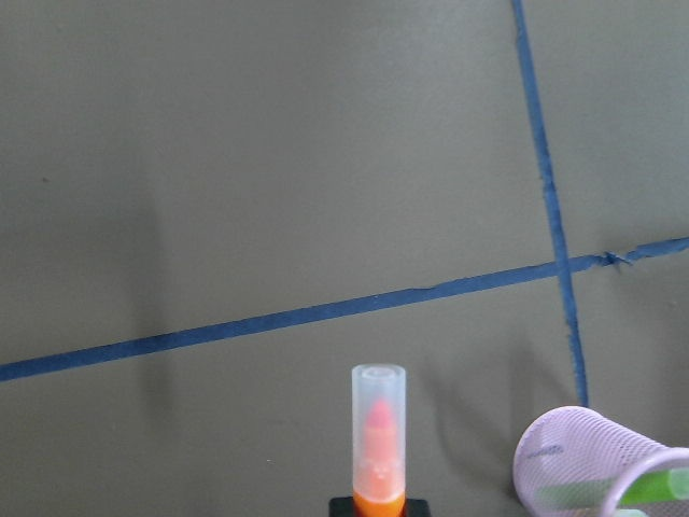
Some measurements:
Operator: what depth is the spot at x=251, y=287 at
(A) 49 inches (B) 13 inches (C) 96 inches (D) 25 inches
Robot: B
Operator: Tell me how far into the scene the spot at x=475, y=345 sits, measured from the camera.
(A) 13 inches (B) 27 inches
Robot: A
Operator: The spot at x=407, y=249: more than 30 inches from the lens or not?
(A) No (B) Yes
Robot: A
Operator: Would the spot at x=435, y=65 be more than 8 inches from the camera in this shot?
(A) No (B) Yes
Robot: B
Operator: Depth to the spot at x=282, y=425, please.
(A) 20 inches (B) 13 inches
Robot: B
